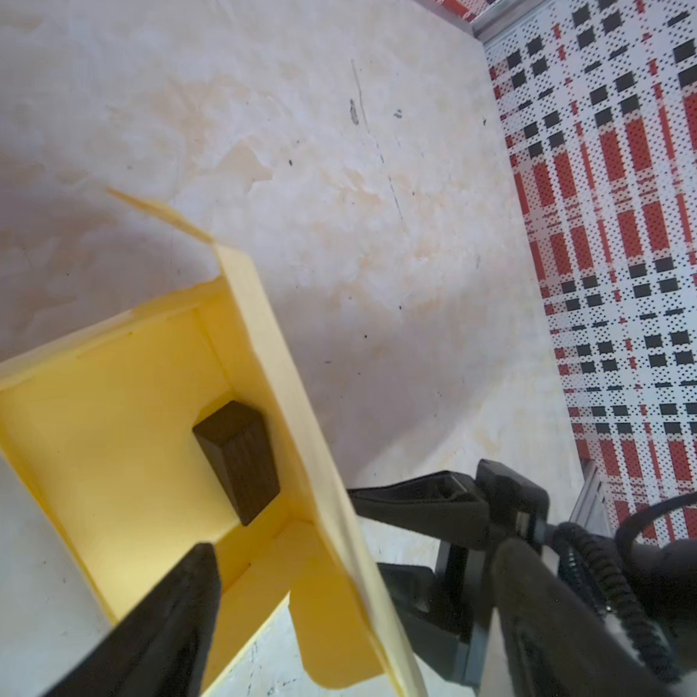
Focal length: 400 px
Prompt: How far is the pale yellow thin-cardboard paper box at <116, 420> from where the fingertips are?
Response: 6.1in

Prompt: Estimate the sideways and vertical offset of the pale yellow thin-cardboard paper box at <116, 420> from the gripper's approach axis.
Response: left: 4.6in / down: 1.3in

